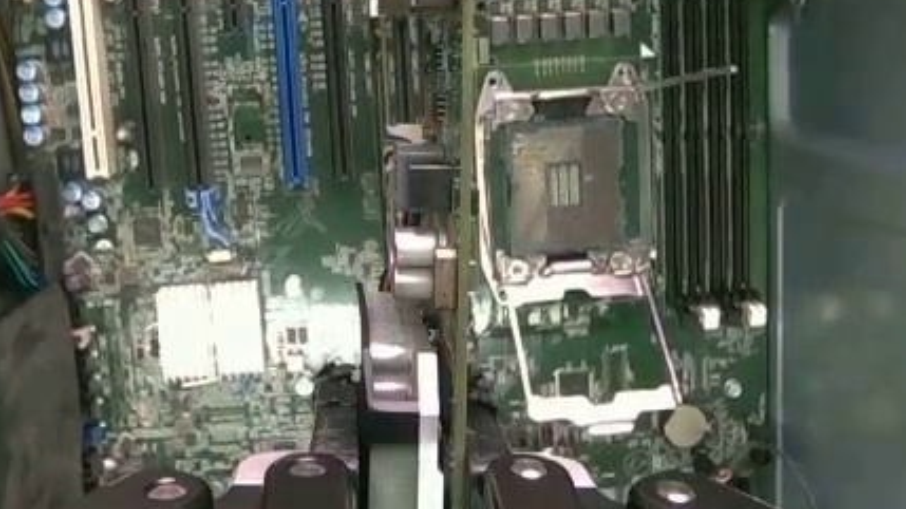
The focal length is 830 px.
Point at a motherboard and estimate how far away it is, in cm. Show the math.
Pixel: (222, 98)
Opposite edges: (65, 217), (763, 119)
Size in the image = √((763 - 65)² + (217 - 119)²) = 705 px
True size ≈ 30.5 cm
Distance = focal length · true size / size in the image = 830 · 30.5 / 705 = 35.9 cm
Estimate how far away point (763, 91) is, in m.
0.360
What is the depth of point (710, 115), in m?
0.358
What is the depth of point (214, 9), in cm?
34.9
